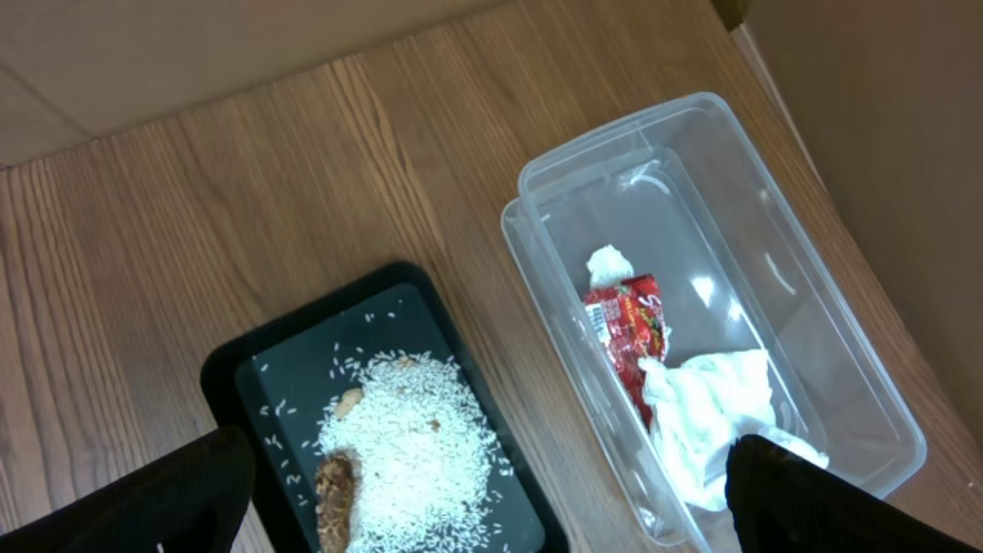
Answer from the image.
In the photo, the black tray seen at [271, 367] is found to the left of the gripper.
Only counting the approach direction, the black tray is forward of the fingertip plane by 10.2 inches.
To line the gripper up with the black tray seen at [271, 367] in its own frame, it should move 7.1 inches left and 6.7 inches down.
